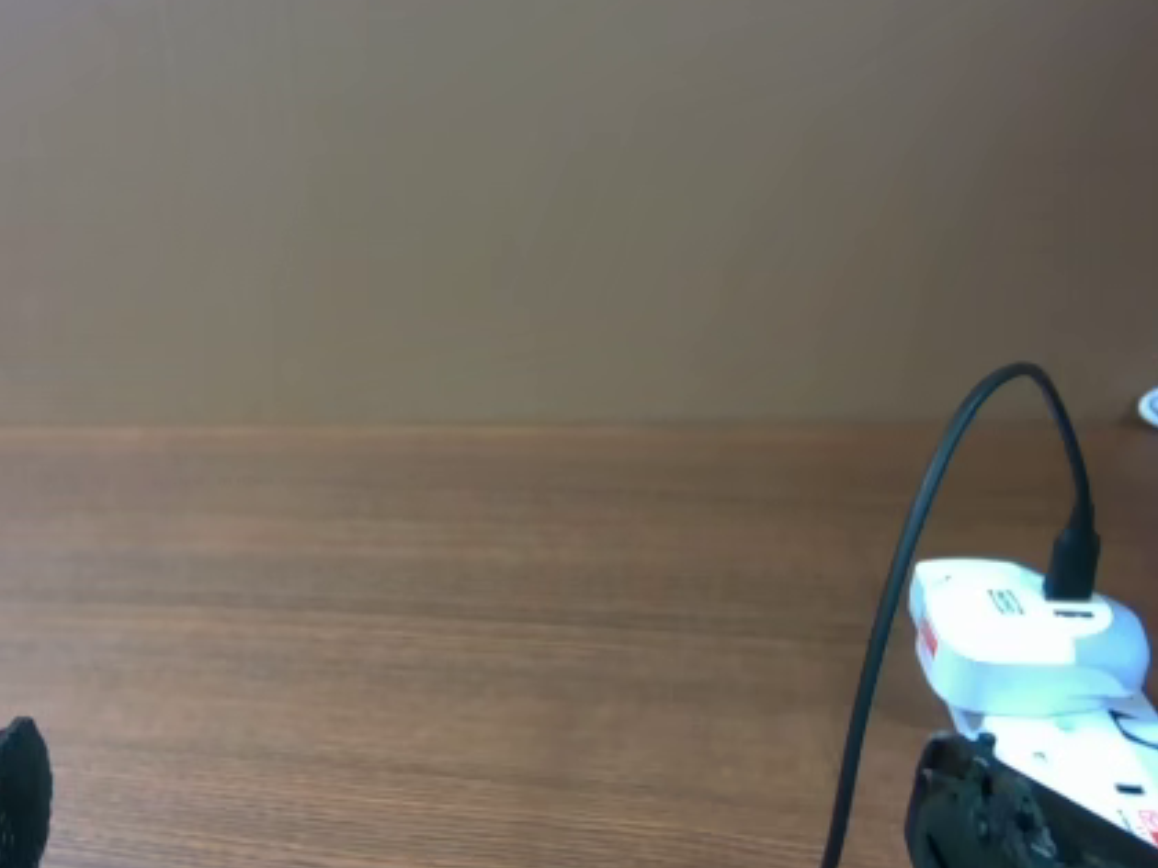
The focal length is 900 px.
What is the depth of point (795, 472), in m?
0.540
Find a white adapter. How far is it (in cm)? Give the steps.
Pixel: (1027, 657)
Endpoints: (1029, 571), (1029, 715)
Apparent span = 715 - 571 = 144 px
True span ≈ 5.2 cm
Depth = focal length * true span / apparent span = 900 * 5.2 / 144 = 32.5 cm
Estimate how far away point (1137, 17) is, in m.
0.481
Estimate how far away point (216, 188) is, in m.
0.605
